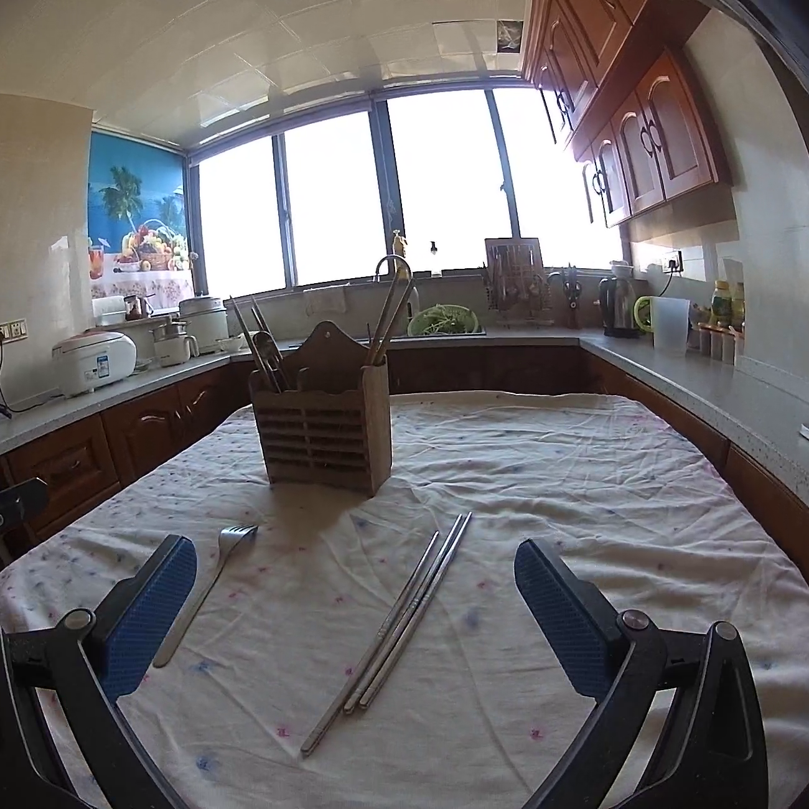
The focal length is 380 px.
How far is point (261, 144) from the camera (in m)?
1.945
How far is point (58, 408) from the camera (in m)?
0.985
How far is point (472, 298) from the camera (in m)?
1.740
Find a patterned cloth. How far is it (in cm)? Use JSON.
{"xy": [477, 709], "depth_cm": 15.8}
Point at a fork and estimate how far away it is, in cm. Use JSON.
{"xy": [228, 540], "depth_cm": 32.9}
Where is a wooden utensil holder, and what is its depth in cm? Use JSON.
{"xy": [318, 436], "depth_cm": 41.6}
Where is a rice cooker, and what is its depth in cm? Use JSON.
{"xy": [90, 361], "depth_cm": 114.2}
